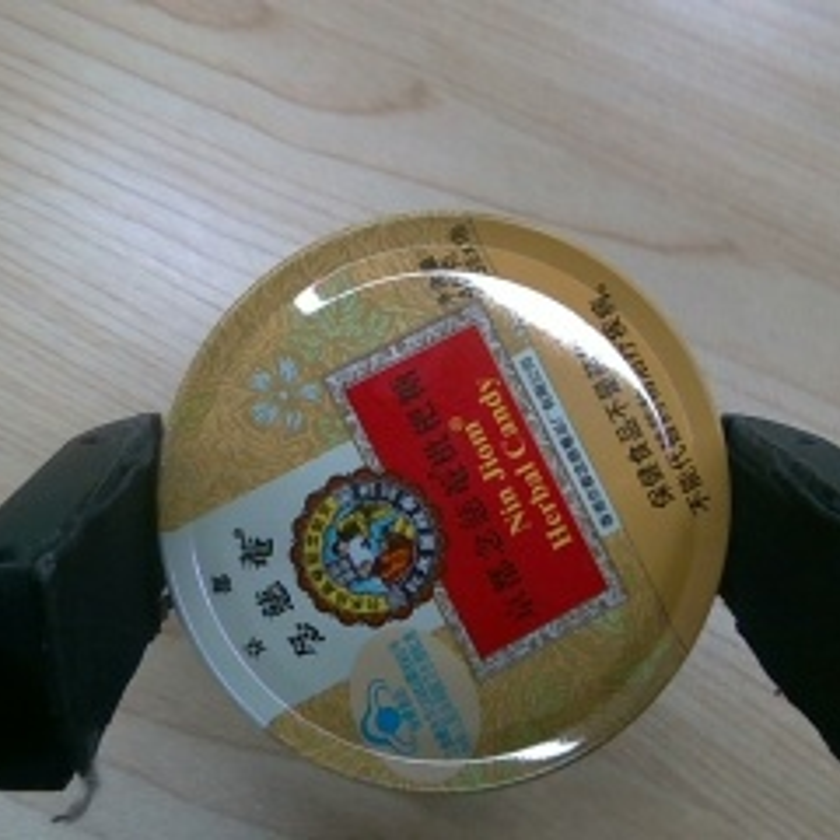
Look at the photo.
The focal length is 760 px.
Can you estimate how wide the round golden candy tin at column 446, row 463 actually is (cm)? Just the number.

6.3

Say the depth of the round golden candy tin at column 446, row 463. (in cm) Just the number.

8.4

